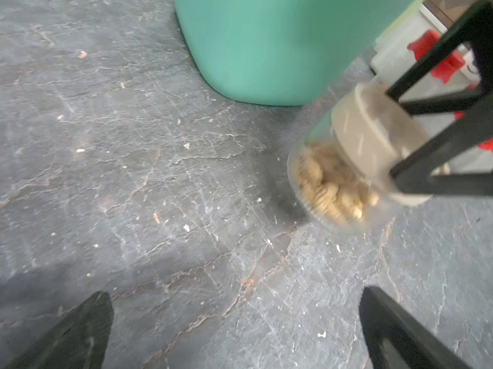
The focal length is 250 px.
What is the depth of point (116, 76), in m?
0.207
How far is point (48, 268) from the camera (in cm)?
12.5
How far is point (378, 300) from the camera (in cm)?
8.3
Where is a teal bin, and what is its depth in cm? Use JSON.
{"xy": [280, 16], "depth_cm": 19.0}
